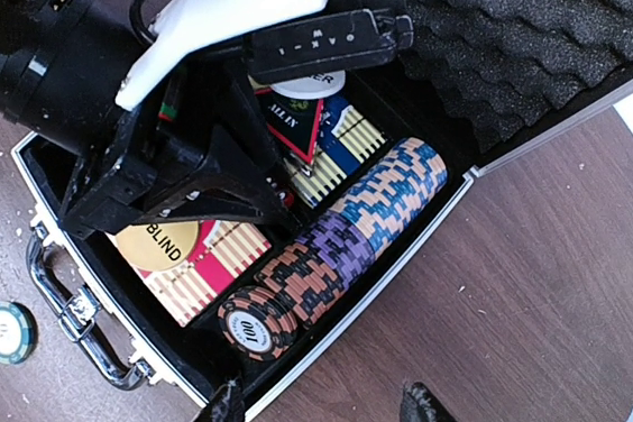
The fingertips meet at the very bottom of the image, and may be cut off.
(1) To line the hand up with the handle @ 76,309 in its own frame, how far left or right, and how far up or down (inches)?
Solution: left by 5.2; down by 1.4
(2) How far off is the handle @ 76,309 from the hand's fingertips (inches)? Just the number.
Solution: 6.0
